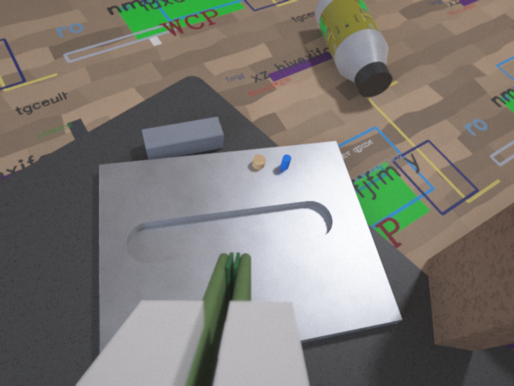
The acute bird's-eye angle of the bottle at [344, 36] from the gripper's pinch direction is 77 deg.
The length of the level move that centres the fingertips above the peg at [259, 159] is 12.1 centimetres.
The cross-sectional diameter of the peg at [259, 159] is 1.0 centimetres.
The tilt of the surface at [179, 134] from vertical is 90 deg.
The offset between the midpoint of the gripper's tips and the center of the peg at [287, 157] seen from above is 12.5 centimetres.
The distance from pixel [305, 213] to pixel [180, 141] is 10.9 centimetres.
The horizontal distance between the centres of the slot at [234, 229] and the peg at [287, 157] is 6.7 centimetres.
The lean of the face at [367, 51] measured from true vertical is 57 deg.
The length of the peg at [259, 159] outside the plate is 0.6 centimetres.
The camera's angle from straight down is 30 deg.
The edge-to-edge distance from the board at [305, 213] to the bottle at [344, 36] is 5.7 centimetres.
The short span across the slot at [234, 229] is 3.0 centimetres.
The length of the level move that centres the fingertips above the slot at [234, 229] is 6.3 centimetres.
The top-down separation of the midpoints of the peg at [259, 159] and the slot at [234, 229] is 5.9 centimetres.
